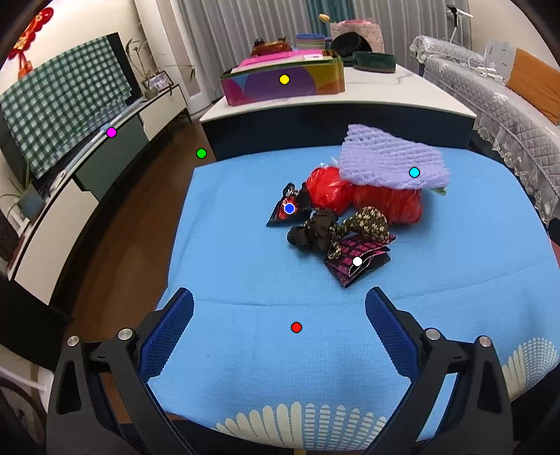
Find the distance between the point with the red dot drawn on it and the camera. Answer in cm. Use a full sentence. The point with the red dot drawn on it lies at roughly 21.1 cm from the camera.
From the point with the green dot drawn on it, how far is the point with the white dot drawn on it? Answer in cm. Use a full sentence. Straight-line distance, the point with the green dot drawn on it to the point with the white dot drawn on it: 125.5 cm.
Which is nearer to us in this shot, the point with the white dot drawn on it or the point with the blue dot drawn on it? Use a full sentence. Of the two, the point with the white dot drawn on it and the point with the blue dot drawn on it, the one nearest the camera is the point with the white dot drawn on it.
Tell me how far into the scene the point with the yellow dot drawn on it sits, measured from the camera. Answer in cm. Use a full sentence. In this image, the depth of the point with the yellow dot drawn on it is roughly 33.3 cm.
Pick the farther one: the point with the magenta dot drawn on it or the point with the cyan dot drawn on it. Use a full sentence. Out of the point with the magenta dot drawn on it and the point with the cyan dot drawn on it, the one further from the camera is the point with the magenta dot drawn on it.
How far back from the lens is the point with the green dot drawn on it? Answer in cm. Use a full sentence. From where the picture was taken, the point with the green dot drawn on it is about 121.1 cm away.
